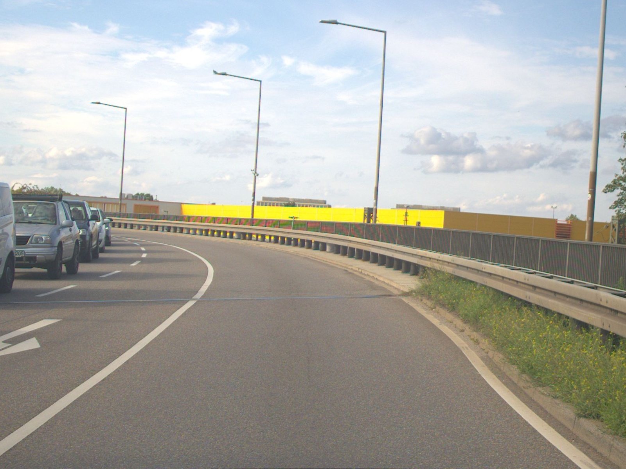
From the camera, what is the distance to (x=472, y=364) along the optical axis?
13423mm

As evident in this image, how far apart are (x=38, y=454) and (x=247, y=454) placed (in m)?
1.30

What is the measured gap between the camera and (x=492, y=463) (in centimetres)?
821

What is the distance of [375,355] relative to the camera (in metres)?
14.3

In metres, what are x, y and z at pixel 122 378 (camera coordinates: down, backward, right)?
(1.29, -12.03, -1.71)

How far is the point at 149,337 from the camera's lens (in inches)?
624

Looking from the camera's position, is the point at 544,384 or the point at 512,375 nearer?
the point at 544,384

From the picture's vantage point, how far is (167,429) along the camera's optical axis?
30.7 feet

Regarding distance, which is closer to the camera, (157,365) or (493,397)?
(493,397)

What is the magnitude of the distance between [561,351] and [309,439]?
3207 millimetres

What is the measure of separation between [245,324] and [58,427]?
8.40 meters

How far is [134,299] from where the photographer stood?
22.3 meters

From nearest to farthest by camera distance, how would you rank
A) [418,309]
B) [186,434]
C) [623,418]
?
1. [623,418]
2. [186,434]
3. [418,309]

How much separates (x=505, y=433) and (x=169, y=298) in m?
13.9

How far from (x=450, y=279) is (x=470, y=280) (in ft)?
1.13

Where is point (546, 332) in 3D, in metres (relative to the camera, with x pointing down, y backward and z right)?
(0.90, -12.34, 2.15)

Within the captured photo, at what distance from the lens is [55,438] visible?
8862mm

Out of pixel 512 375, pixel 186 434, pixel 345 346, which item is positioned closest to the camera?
pixel 186 434

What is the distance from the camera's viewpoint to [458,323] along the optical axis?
1829cm

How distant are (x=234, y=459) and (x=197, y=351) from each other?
6.23m

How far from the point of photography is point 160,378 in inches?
474

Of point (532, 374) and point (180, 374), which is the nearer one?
point (532, 374)

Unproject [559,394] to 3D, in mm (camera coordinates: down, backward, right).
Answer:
(1232, -10359, 1902)
